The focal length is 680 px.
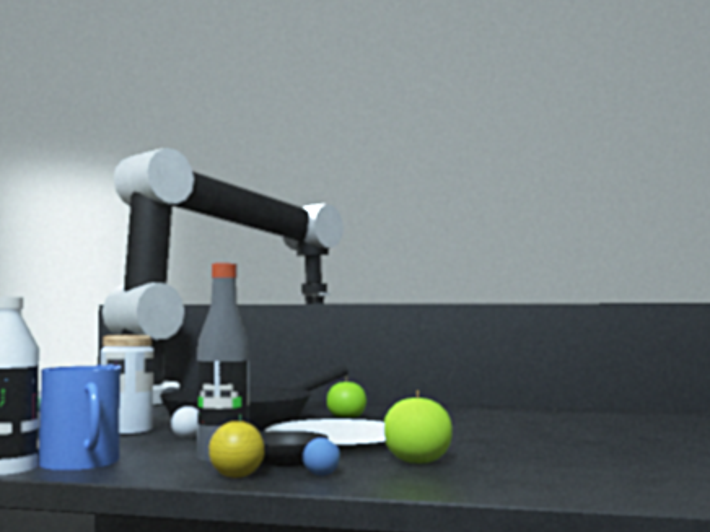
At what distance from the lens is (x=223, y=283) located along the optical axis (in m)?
0.810

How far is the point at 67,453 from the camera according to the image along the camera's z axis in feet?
2.402

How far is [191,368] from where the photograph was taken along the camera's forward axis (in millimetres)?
1426

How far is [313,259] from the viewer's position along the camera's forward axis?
1.714 metres

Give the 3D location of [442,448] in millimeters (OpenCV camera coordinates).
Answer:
(97, 203, 756)

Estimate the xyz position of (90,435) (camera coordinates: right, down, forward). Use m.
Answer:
(-0.280, 0.180, 0.713)

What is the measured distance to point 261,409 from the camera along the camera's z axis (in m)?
0.984

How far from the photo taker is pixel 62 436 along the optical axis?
2.406 feet

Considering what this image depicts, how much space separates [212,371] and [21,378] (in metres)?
0.203

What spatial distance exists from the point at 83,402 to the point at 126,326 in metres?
0.578

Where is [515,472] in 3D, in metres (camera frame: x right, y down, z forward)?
(0.172, 0.223, 0.731)

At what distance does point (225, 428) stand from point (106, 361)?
1.097ft

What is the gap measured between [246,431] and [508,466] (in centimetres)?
29.8

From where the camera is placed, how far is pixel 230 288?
81.3 cm

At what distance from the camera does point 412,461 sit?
760 mm

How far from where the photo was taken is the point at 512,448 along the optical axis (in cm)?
87.1
